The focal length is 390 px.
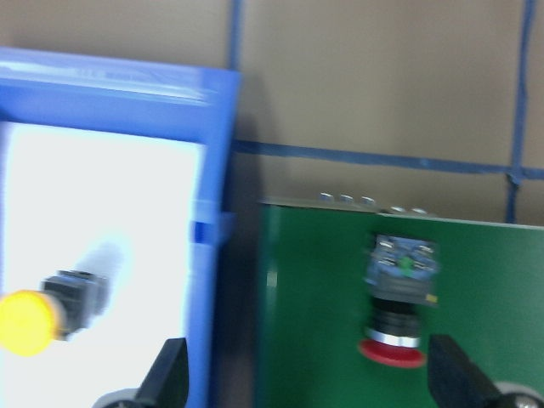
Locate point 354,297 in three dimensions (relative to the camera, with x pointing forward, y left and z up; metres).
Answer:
(0.261, -0.053, -0.061)

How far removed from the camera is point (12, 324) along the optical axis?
224 mm

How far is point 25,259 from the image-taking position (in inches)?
11.63

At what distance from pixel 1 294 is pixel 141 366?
4.66 inches

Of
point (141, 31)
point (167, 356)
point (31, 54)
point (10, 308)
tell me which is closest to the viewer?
point (167, 356)

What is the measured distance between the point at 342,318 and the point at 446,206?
0.15 m

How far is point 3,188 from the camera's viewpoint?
0.968 feet

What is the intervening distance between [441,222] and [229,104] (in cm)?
15.9

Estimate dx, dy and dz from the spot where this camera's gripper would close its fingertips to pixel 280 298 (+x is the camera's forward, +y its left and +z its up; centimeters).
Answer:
(10.0, 0.8, -0.4)

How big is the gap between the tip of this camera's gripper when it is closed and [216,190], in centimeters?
8.6

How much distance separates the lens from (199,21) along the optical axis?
32.7 centimetres

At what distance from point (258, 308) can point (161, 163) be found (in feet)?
0.43

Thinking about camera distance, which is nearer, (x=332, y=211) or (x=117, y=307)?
(x=332, y=211)

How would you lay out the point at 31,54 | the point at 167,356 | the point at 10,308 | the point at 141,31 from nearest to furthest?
the point at 167,356, the point at 10,308, the point at 31,54, the point at 141,31

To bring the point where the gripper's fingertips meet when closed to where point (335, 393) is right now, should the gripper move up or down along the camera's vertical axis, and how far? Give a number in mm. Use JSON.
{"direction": "down", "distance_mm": 67}

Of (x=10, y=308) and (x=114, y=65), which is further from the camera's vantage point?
(x=114, y=65)

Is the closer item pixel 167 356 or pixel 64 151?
pixel 167 356

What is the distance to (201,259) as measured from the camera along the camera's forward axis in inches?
7.58

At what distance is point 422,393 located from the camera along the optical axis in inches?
10.31

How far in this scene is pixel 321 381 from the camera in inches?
10.25

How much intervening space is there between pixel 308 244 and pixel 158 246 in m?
0.12

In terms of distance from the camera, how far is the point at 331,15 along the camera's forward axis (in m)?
0.33

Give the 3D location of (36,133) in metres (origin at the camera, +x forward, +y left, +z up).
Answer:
(0.296, 0.179, 0.054)

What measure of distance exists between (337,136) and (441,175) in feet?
0.31

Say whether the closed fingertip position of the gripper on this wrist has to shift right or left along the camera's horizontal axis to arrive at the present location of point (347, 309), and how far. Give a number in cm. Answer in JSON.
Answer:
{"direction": "right", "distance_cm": 3.6}

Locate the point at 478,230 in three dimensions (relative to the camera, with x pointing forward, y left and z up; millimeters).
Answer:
(262, -136, -17)

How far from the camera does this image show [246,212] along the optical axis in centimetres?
33.0
